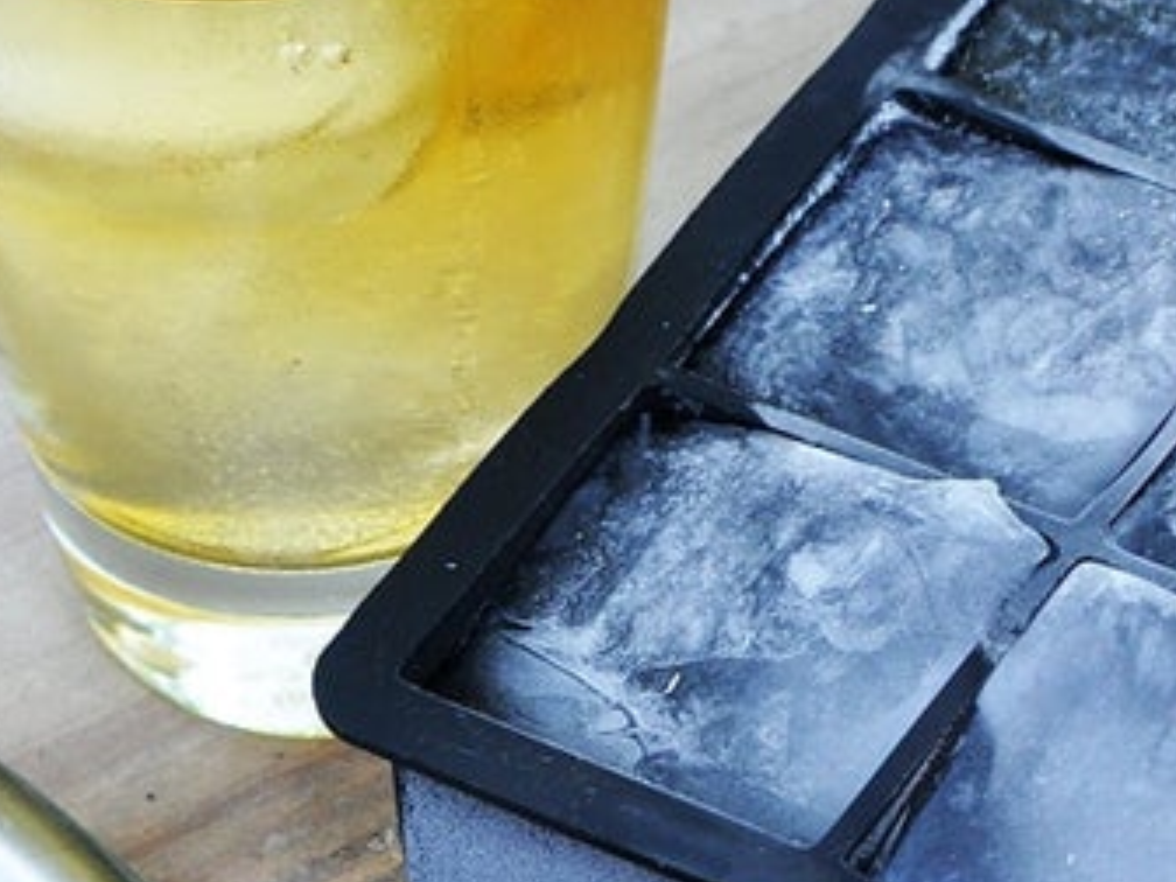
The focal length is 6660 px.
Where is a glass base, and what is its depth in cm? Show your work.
Location: (211, 624)
Endpoints: (47, 523), (313, 663)
Apparent span = sqrt((313 - 47)^2 + (663 - 523)^2) = 301 px
True span: about 3.1 cm
Distance = focal length * true span / apparent span = 6660 * 3.1 / 301 = 68.6 cm
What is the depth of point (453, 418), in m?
0.671
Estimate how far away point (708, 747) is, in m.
0.625
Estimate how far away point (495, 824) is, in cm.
62.8
